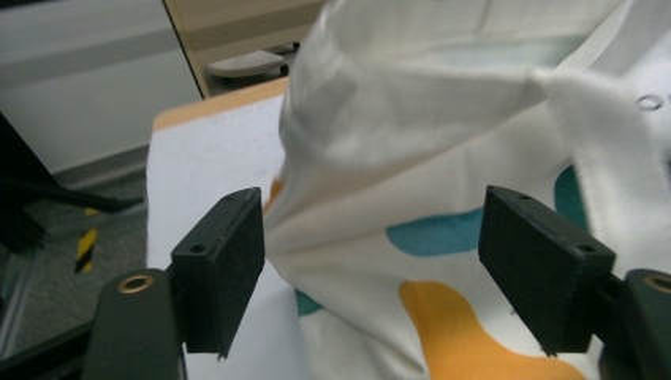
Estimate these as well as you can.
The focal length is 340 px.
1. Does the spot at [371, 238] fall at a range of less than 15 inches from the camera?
yes
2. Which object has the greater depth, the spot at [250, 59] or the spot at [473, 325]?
the spot at [250, 59]
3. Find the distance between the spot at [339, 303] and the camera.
7.8 inches
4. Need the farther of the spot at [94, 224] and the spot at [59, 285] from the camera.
the spot at [94, 224]
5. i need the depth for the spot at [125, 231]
45.3 inches
